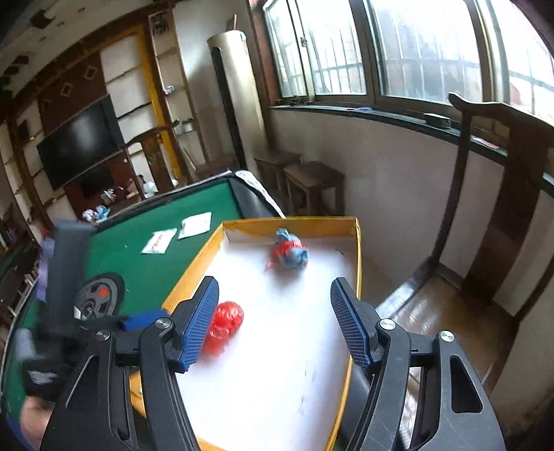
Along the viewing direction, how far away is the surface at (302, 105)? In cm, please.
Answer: about 137.6 cm
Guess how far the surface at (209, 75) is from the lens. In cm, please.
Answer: about 172.0 cm
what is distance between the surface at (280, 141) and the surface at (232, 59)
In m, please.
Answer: about 0.899 m
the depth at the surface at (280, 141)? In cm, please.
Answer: about 193.1 cm
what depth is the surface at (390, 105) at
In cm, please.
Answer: about 77.4 cm
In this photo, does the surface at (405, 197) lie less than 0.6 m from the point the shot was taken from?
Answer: no
